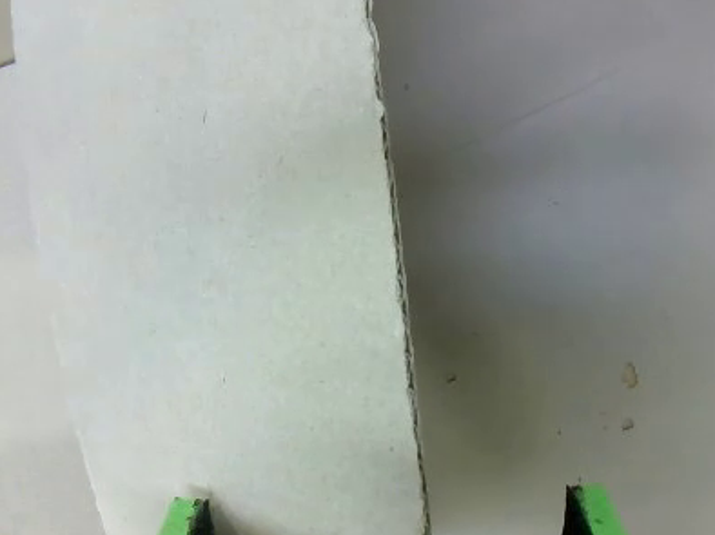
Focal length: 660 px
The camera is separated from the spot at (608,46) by 248 millimeters.
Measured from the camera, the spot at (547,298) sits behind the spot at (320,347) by 144 millimeters.
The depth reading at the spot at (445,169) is 263 millimeters.
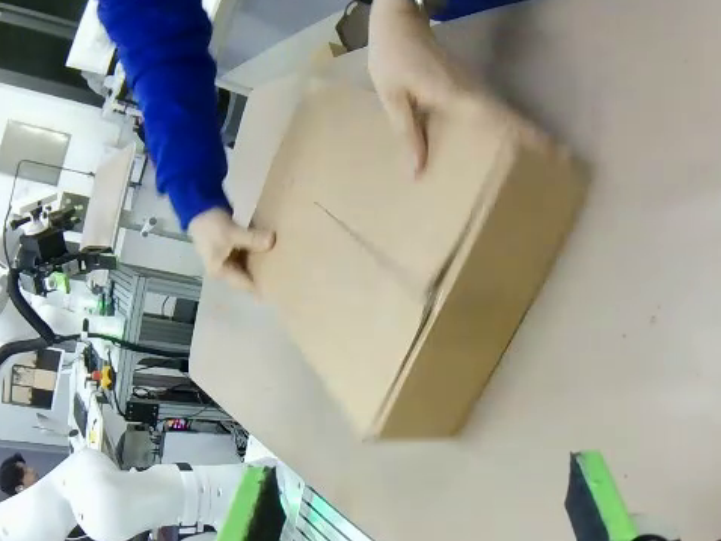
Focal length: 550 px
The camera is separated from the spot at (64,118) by 5220 millimeters.
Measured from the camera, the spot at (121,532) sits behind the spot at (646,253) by 328 millimeters.
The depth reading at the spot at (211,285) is 1027 millimeters.
